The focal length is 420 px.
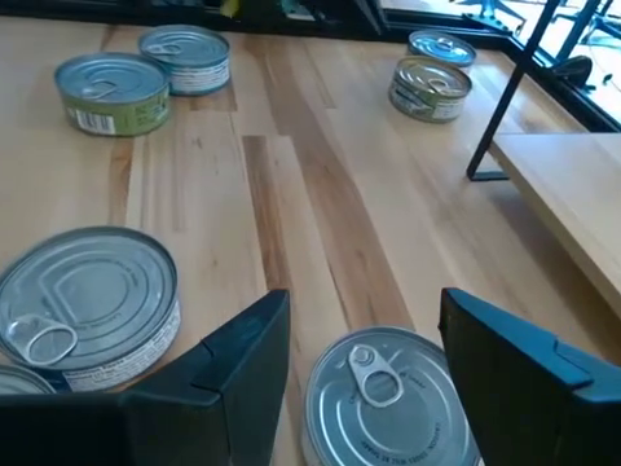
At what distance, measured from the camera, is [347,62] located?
0.51m

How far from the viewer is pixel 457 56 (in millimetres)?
497

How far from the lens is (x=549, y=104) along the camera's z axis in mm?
516

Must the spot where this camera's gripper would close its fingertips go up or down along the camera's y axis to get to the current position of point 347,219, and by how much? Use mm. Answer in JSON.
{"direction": "up", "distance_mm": 29}

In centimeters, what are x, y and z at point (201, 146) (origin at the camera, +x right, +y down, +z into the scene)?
(-9.2, -7.3, 36.0)

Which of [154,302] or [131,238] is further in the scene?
[131,238]

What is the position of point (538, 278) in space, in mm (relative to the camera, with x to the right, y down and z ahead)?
(171, 34, 306)

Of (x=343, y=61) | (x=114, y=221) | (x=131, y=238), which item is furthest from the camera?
(x=343, y=61)

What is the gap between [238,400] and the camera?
64 mm

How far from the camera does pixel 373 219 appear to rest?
1.071 feet

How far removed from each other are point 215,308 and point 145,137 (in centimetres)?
18.1

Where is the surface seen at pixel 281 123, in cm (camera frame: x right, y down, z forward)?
(-2.7, -10.3, 40.0)

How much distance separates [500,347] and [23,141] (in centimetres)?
37.5

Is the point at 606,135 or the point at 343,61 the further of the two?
the point at 343,61

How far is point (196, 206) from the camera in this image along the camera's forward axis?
31.1 cm

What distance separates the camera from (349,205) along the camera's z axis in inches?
13.18

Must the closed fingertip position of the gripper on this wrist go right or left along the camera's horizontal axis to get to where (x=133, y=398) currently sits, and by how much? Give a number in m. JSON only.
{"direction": "left", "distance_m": 0.032}

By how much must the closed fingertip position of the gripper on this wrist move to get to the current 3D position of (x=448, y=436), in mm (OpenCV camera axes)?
(46, 74, 78)

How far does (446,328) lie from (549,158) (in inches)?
11.98

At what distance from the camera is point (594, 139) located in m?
0.37

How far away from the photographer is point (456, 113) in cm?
44.5

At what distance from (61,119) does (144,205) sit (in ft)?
0.42

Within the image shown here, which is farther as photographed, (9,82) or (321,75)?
(321,75)

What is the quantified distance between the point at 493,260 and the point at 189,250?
0.725 feet

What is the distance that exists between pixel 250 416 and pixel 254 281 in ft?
0.67

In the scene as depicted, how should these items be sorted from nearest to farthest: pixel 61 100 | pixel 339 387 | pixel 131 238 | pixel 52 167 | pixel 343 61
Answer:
pixel 339 387, pixel 131 238, pixel 52 167, pixel 61 100, pixel 343 61

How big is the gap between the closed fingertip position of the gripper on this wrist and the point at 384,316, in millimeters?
164
